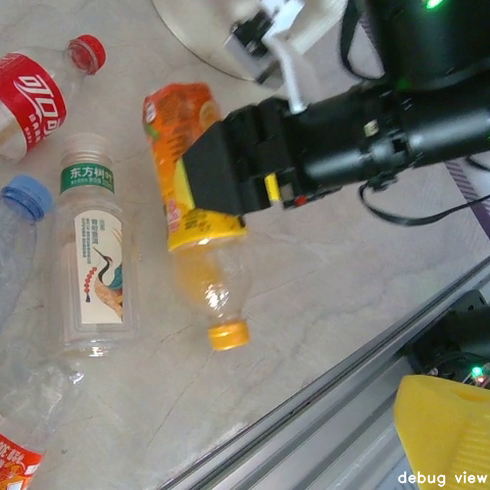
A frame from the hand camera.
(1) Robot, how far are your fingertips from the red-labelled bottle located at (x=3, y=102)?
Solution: Approximately 24.9 centimeters.
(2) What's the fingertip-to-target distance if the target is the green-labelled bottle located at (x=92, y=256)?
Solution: I estimate 17.6 centimeters.
